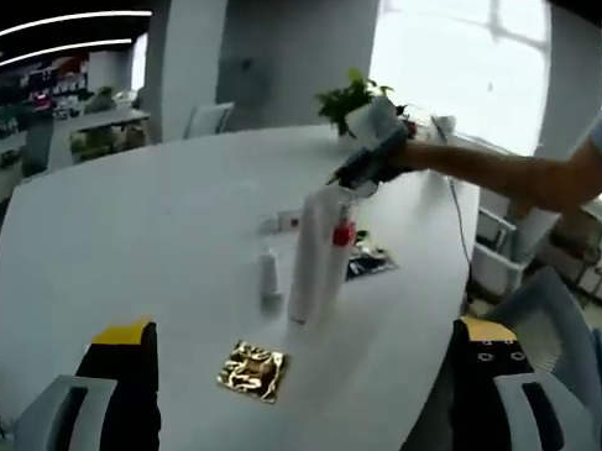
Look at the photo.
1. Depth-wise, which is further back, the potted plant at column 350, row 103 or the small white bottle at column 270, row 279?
The potted plant
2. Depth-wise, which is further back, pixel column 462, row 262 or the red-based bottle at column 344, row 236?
Pixel column 462, row 262
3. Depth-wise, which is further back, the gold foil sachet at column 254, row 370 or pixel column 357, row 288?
Pixel column 357, row 288
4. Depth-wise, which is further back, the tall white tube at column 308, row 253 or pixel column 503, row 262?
Pixel column 503, row 262
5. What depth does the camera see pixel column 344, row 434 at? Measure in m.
About 0.192 m
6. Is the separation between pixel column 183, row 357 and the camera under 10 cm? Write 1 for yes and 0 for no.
0
